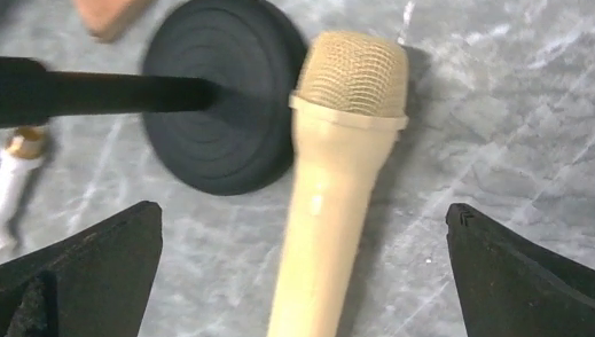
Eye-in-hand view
Point (287, 276) sits 0.227 metres from the camera.
Of the two, point (491, 236) and point (165, 329), the one nearest the camera is point (491, 236).
Of point (589, 158) and point (64, 228), the one in front from the camera's view is point (589, 158).
From the lens, point (430, 291) is about 0.232 metres away.
